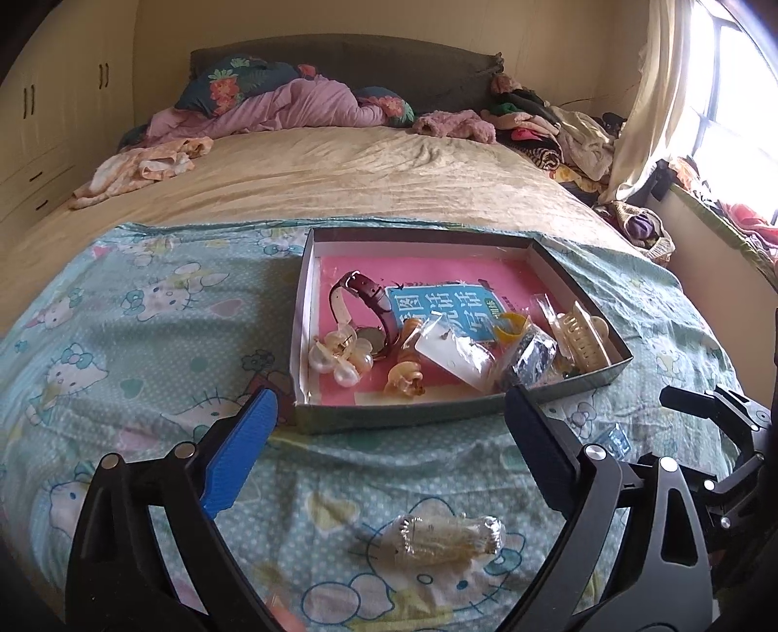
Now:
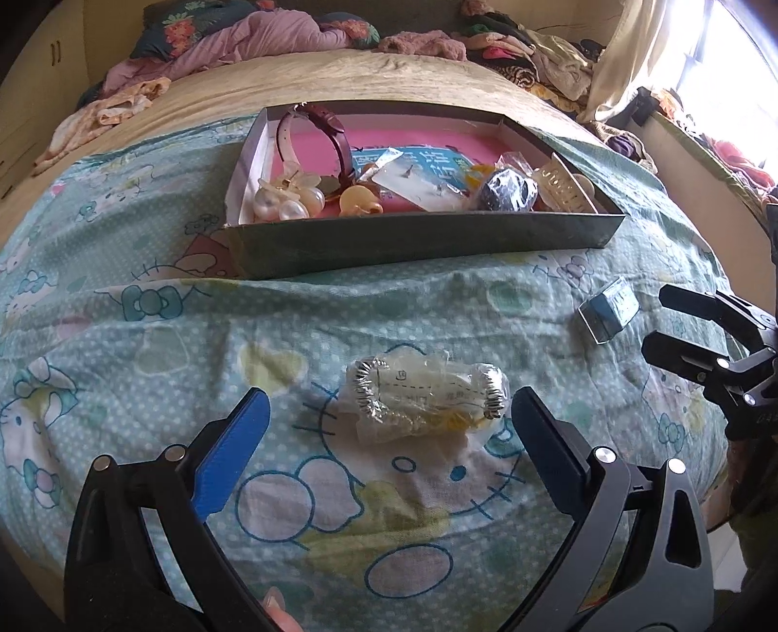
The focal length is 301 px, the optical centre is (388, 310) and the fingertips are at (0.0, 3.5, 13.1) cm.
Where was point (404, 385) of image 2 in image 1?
[431, 533]
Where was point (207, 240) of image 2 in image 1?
[265, 380]
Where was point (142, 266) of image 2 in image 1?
[203, 393]
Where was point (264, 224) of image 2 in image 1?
[328, 405]
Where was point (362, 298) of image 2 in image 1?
[405, 467]
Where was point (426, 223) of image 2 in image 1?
[458, 406]
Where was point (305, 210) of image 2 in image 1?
[356, 372]
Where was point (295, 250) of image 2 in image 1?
[350, 421]
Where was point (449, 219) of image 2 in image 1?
[477, 401]
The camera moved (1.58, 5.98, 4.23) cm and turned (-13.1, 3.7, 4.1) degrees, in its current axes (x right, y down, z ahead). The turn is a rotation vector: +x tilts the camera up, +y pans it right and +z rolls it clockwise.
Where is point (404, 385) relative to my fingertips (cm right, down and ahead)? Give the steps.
Match in image 1: (431, 533)
Lens distortion: too large to triangulate
Estimated depth: about 11.6 cm
Right of the camera = (x - centre x) * depth / focal length = (404 - 388) * 11.6 / 301 = 0.6 cm
Down from the camera = (y - centre y) * depth / focal length = (385 - 310) * 11.6 / 301 = 2.9 cm
Offset = (right, down, depth) - fingertips = (0.6, 2.9, 11.6) - (0.0, 3.5, 13.1) = (0.6, -0.6, -1.5) cm
Between the fingers? yes
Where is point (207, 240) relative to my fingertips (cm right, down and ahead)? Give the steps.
Match in image 1: (265, 380)
Lens distortion: too large to triangulate
Estimated depth: about 17.1 cm
Right of the camera: about -12.2 cm
Down from the camera: about -4.7 cm
Offset = (right, down, depth) - fingertips = (-12.2, -4.7, 17.1) - (0.0, 3.5, 13.1) = (-12.2, -8.2, 4.0) cm
Between the fingers? no
